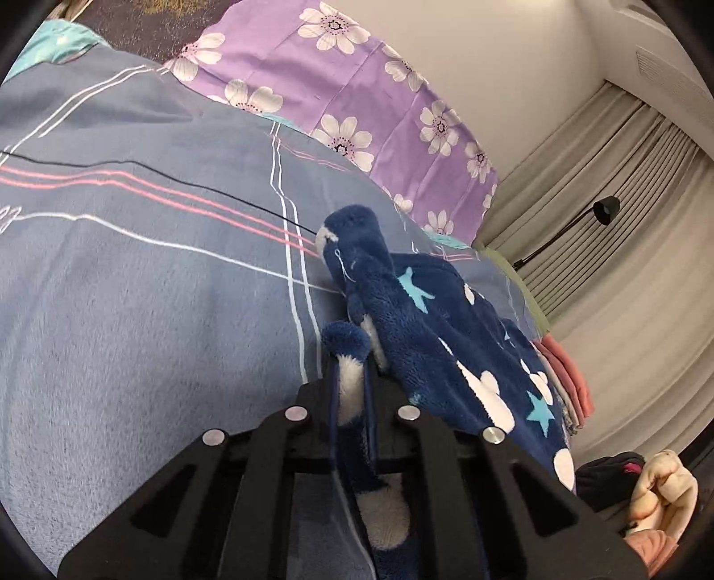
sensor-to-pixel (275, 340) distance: 15 cm
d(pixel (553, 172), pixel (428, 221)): 102 cm
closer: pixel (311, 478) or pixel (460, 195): pixel (311, 478)
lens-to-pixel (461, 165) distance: 110 cm
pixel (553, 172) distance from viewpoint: 125 cm
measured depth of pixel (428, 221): 112 cm
